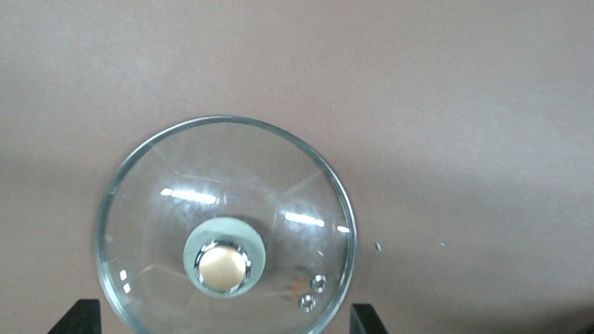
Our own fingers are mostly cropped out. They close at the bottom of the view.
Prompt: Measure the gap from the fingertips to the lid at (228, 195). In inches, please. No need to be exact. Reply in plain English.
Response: 9 inches.

